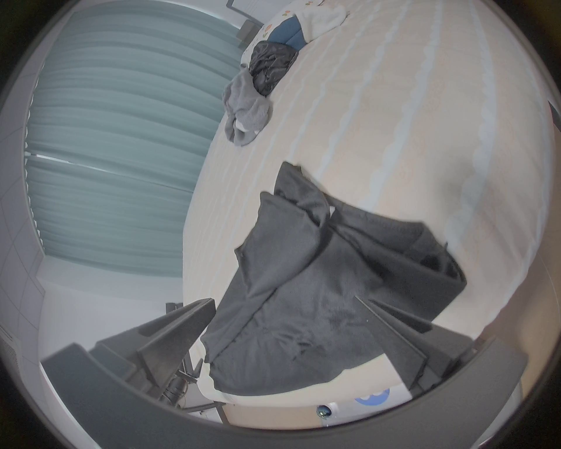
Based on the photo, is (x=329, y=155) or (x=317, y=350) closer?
(x=317, y=350)

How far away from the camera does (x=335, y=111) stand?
0.170 meters

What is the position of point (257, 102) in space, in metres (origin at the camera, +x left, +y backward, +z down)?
(0.052, -0.293, -0.285)

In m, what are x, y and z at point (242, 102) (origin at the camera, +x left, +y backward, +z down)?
(0.090, -0.297, -0.293)

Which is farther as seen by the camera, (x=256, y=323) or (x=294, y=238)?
(x=256, y=323)

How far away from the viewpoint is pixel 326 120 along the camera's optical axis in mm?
182

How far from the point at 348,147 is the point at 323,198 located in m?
0.067

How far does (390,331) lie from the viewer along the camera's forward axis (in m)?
0.051

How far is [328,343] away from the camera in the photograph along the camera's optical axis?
4.67 inches

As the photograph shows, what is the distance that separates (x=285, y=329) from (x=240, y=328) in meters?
0.136

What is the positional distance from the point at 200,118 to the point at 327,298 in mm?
1667

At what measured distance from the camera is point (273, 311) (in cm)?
18.2

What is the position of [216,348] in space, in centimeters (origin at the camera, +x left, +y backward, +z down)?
(16.5, -30.9, 32.2)

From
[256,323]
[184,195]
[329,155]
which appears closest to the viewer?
[329,155]

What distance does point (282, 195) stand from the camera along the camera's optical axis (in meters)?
0.204

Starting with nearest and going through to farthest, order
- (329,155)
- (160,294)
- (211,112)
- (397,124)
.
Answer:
(397,124), (329,155), (211,112), (160,294)

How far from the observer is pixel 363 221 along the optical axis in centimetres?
12.8

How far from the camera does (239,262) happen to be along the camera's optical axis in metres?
0.244

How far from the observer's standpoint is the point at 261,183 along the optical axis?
28.6 cm

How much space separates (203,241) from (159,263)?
2.001m

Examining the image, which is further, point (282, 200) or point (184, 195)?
point (184, 195)

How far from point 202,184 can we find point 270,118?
736mm

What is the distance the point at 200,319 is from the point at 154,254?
238.9cm
